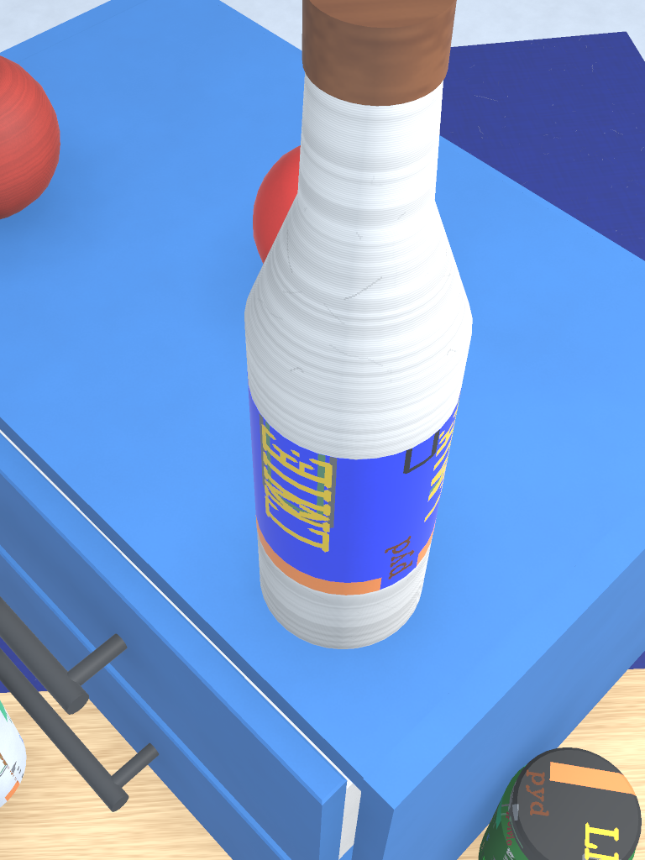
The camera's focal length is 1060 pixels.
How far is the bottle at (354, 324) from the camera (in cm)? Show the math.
Actual span ≈ 5.8 cm
Opposite edges: (244, 324), (471, 324)
Apparent span = 471 - 244 = 227 px
Depth = focal length × actual span / apparent span = 1060 × 5.8 / 227 = 27.1 cm
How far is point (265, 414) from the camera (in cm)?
28.3
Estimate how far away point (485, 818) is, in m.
0.562
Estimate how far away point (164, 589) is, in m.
0.393
